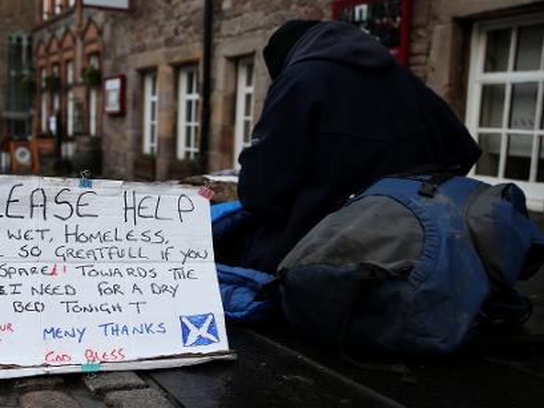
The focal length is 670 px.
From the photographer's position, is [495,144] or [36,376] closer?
[36,376]

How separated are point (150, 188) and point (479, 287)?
52.8 inches

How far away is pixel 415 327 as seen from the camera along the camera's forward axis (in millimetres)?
2430

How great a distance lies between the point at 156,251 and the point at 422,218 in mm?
1055

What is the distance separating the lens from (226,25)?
10.3m

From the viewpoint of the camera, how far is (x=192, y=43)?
11393 millimetres

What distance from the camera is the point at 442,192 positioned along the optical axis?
2.63 m

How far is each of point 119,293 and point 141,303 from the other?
97mm

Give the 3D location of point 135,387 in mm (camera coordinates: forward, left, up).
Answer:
(2329, 481, -644)

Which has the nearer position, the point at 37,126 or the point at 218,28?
the point at 218,28

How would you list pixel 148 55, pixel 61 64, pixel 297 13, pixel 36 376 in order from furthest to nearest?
pixel 61 64 > pixel 148 55 > pixel 297 13 > pixel 36 376

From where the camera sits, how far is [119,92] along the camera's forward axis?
14.2 metres

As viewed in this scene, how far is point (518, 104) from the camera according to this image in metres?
6.48

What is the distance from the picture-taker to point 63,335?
94.0 inches

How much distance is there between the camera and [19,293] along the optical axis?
2385 millimetres

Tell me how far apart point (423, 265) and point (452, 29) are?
4898 mm

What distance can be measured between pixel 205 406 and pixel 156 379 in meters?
0.29

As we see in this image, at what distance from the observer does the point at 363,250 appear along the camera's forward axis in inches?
96.2

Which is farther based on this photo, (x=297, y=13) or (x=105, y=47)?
(x=105, y=47)

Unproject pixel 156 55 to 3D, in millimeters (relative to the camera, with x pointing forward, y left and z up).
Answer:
(12621, 2231, 2874)

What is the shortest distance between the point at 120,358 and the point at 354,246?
3.12ft

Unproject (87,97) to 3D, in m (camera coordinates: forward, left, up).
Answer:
(16.87, 4.79, 2.76)

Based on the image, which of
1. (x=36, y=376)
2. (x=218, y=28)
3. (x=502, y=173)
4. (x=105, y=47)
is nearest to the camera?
(x=36, y=376)
